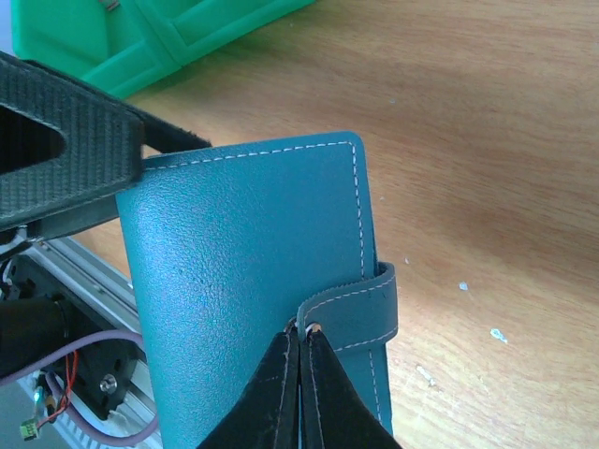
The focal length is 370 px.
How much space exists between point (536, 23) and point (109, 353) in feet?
1.241

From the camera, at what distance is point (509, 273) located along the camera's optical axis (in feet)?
0.635

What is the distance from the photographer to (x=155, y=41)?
25.8 cm

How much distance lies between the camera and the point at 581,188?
182 mm

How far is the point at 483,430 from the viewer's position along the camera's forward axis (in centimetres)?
19.4

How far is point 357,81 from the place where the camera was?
239 mm

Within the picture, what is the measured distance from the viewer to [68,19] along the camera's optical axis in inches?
12.71

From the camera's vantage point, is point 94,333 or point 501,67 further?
point 94,333

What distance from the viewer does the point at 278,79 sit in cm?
26.6

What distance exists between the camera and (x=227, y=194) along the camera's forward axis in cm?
9.3

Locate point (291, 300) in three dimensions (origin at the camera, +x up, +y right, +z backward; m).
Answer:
(-0.021, -0.001, -0.099)

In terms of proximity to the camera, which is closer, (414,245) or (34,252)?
(414,245)

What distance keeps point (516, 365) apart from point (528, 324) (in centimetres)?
2.3

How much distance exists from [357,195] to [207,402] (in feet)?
0.231

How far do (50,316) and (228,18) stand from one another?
11.30 inches

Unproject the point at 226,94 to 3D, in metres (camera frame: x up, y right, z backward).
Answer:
(0.099, -0.055, -0.287)

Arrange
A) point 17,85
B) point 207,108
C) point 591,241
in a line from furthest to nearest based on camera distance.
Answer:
1. point 207,108
2. point 591,241
3. point 17,85

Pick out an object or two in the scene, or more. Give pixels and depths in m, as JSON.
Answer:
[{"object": "closed cover", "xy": [243, 243], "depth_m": 0.095}]
